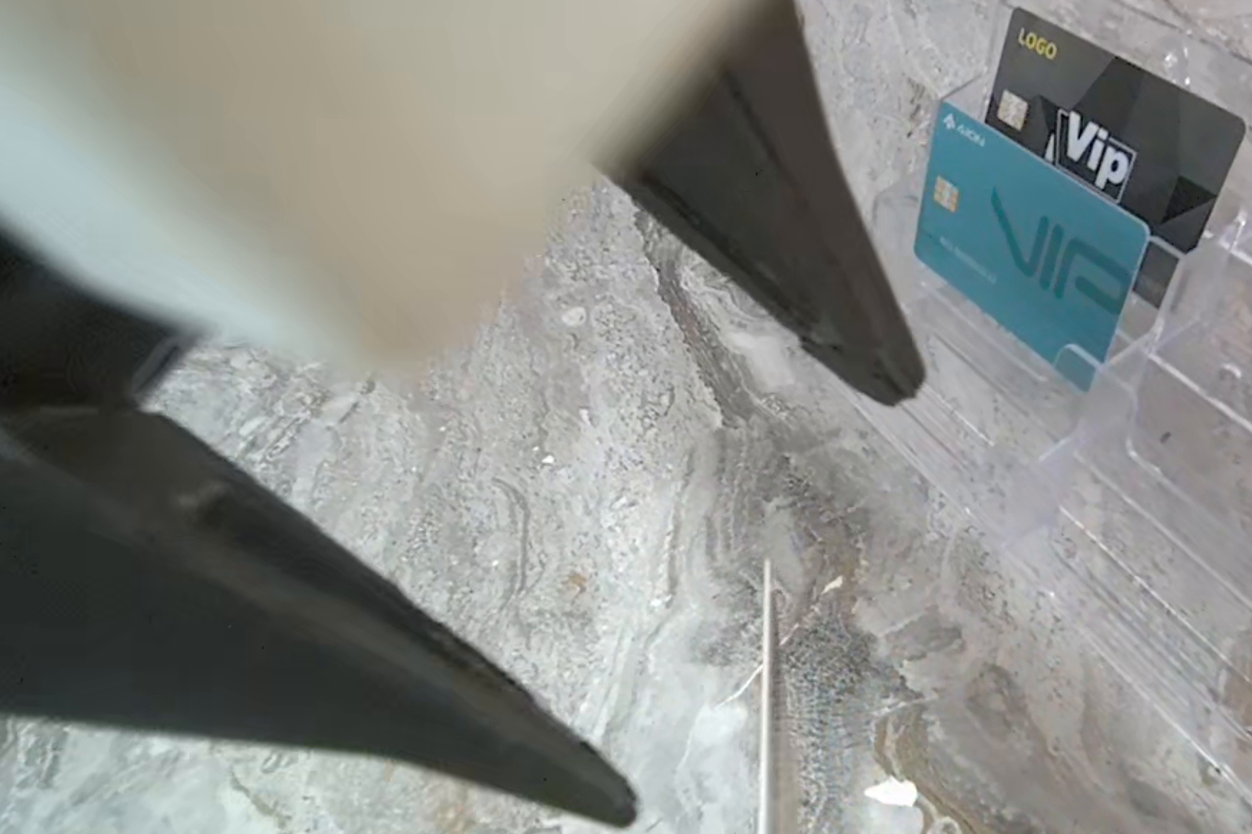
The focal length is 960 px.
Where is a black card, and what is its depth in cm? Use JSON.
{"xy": [1083, 105], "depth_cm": 28.4}
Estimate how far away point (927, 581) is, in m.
0.29
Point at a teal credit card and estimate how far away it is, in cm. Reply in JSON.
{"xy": [1036, 248], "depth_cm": 29.2}
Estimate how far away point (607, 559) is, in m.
0.31
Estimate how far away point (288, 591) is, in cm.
9.0
